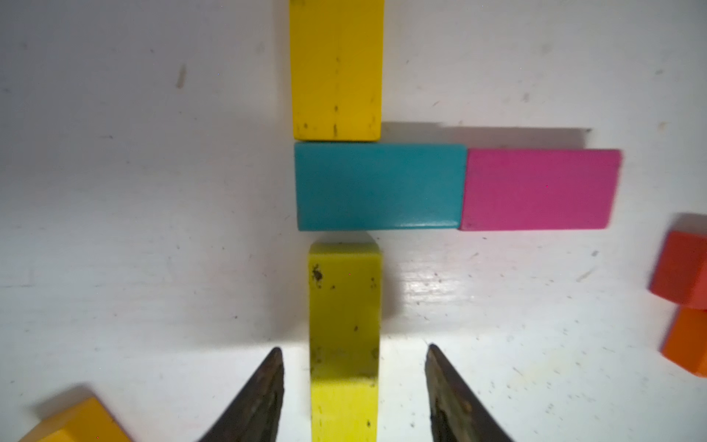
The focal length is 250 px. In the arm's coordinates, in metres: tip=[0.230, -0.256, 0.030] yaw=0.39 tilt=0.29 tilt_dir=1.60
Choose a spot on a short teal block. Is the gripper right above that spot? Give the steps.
Short teal block: pixel (379, 187)
Where the gripper would land: (351, 351)
Gap right in the image ≈ 0.010 m
Gap up in the image ≈ 0.061 m
Image right, in the arm's axes = (cos(yaw), sin(yaw)) = (cos(0.39), sin(0.39)) = (0.925, 0.380)
Image up, in the arm's axes = (-sin(yaw), cos(yaw)) = (-0.380, 0.925)
Move = gap right × image right + gap up × image up = 0.010 × (0.925, 0.380) + 0.061 × (-0.380, 0.925) = (-0.014, 0.060) m
Goal = tip + move = (0.230, -0.256) + (-0.014, 0.060) = (0.216, -0.196) m
Distance to move = √((-0.014)² + 0.060²) = 0.062 m
Lined up (within 0.02 m)? 0.062 ≥ 0.02, so no
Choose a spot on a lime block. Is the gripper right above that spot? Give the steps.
Lime block: pixel (344, 298)
Where the gripper would land: (351, 351)
Gap right in the image ≈ -0.003 m
Gap up in the image ≈ 0.022 m
Image right, in the arm's axes = (cos(yaw), sin(yaw)) = (cos(0.39), sin(0.39)) = (0.925, 0.380)
Image up, in the arm's axes = (-sin(yaw), cos(yaw)) = (-0.380, 0.925)
Move = gap right × image right + gap up × image up = -0.003 × (0.925, 0.380) + 0.022 × (-0.380, 0.925) = (-0.011, 0.019) m
Goal = tip + move = (0.230, -0.256) + (-0.011, 0.019) = (0.219, -0.237) m
Distance to move = √((-0.011)² + 0.019²) = 0.022 m
Lined up (within 0.02 m)? 0.022 ≥ 0.02, so no
